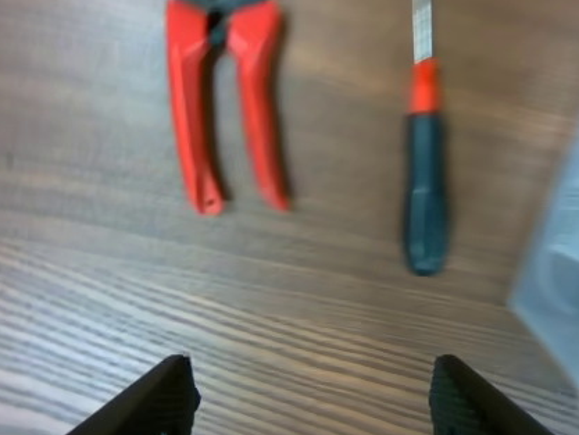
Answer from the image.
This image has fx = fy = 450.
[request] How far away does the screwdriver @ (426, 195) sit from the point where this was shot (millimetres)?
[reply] 202 mm or so.
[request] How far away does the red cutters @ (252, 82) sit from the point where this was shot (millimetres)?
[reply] 204 mm or so.
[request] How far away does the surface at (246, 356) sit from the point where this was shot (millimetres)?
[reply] 241 mm or so.
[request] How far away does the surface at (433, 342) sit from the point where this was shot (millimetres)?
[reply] 230 mm or so.
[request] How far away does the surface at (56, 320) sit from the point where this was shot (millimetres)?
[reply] 248 mm or so.
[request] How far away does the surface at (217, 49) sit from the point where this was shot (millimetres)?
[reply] 215 mm or so.
